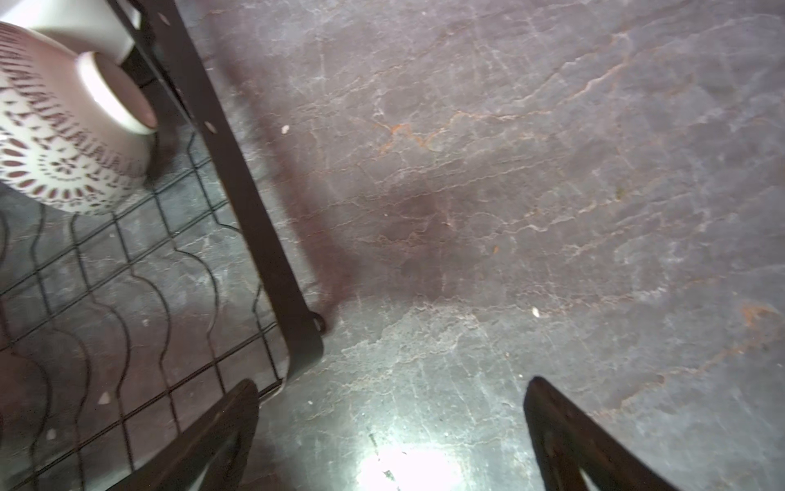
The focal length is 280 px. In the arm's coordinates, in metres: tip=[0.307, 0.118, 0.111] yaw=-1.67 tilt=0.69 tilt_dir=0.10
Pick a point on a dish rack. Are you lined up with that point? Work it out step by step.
Dish rack: at (140, 321)
Going straight down, the gripper lands at: (408, 347)
Gap right in the picture ≈ -0.211 m
Gap up in the picture ≈ 0.015 m
Picture right, in the arm's axes = (cos(yaw), sin(yaw)) = (cos(-1.67), sin(-1.67)) = (-0.099, -0.995)
Picture up, in the arm's axes = (-sin(yaw), cos(yaw)) = (0.995, -0.099)
Move = gap right × picture right + gap up × picture up = -0.211 × (-0.099, -0.995) + 0.015 × (0.995, -0.099) = (0.036, 0.208) m
Target = tip + move = (0.307, 0.118) + (0.036, 0.208) = (0.343, 0.326) m
Length of the move = √(0.036² + 0.208²) = 0.211 m
Lined up (within 0.02 m)? 0.211 ≥ 0.02, so no
